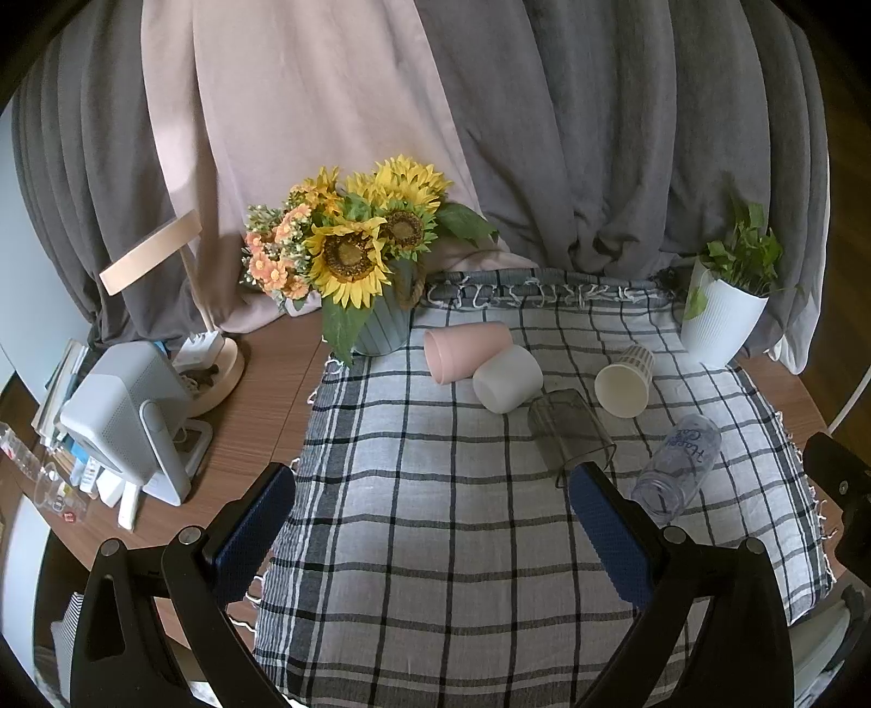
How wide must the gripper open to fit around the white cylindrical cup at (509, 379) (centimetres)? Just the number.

8.1

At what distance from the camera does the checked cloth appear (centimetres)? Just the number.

27.5

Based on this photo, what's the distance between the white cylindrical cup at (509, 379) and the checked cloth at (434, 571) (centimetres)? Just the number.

22.0

